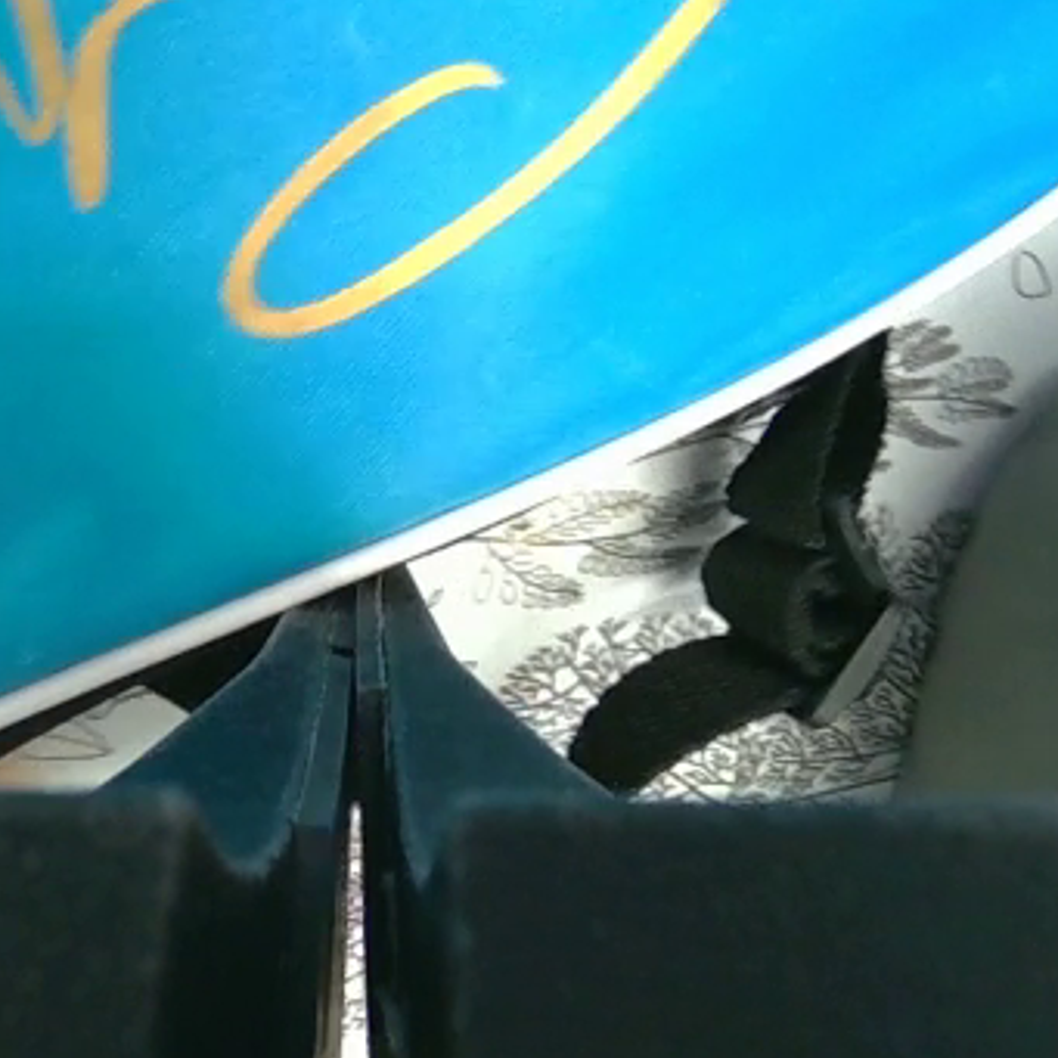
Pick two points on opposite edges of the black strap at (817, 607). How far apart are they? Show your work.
Actual span ≈ 2.3 cm
Edge pixels: (716, 545), (883, 647)
Span in the image = √((883 − 716)² + (647 − 545)²) = 196 px
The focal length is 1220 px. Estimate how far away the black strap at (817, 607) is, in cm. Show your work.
Distance from the camera = focal length × actual span / span in the image = 1220 × 2.3 / 196 = 14.3 cm
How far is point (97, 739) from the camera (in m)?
0.150
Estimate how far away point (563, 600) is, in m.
0.165
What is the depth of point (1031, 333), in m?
0.174
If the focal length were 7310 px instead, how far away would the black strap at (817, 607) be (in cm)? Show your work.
Distance from the camera = focal length × actual span / span in the image = 7310 × 2.3 / 196 = 85.8 cm
